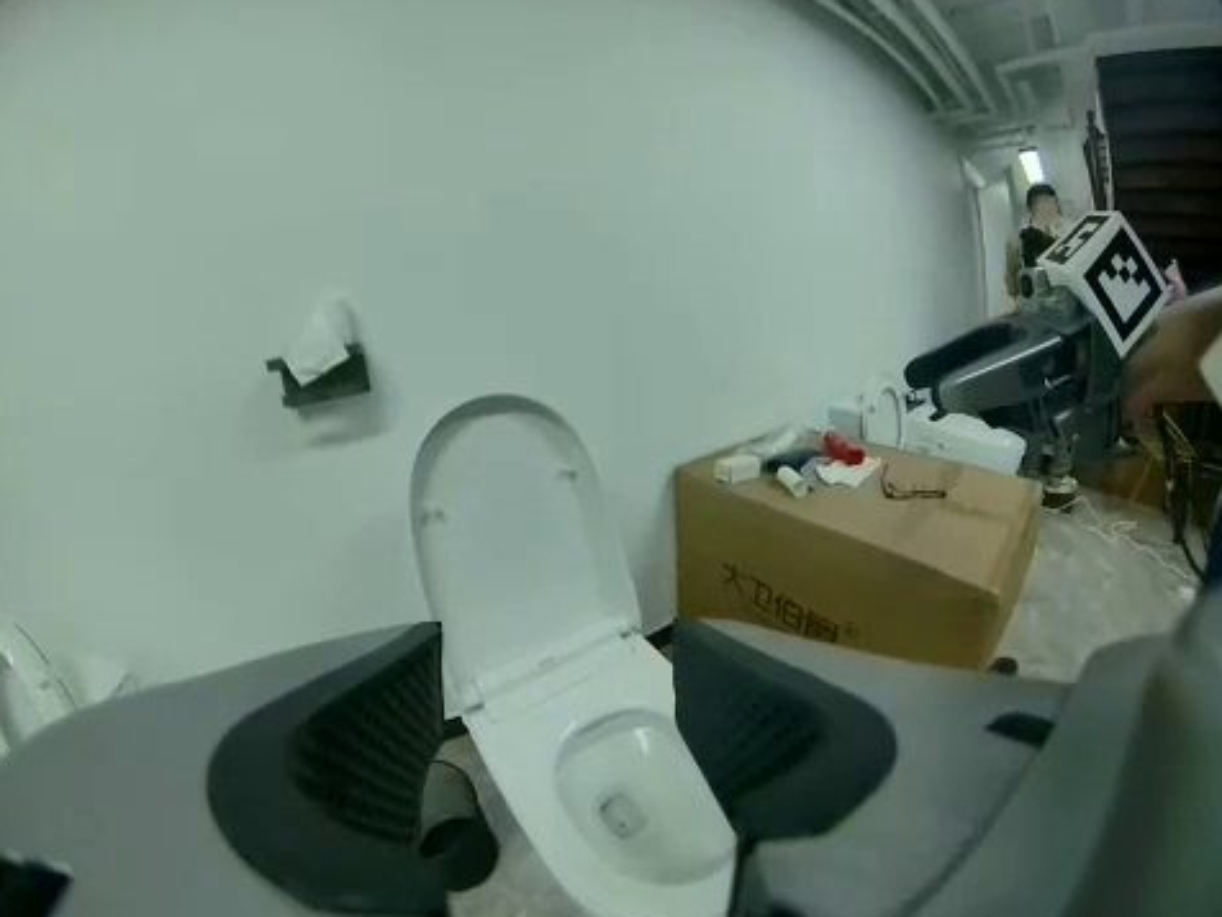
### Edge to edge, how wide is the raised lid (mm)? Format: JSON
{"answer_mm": 369}

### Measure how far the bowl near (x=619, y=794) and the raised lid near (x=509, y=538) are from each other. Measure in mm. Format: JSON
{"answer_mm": 610}

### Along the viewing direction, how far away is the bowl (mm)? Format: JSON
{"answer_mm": 643}

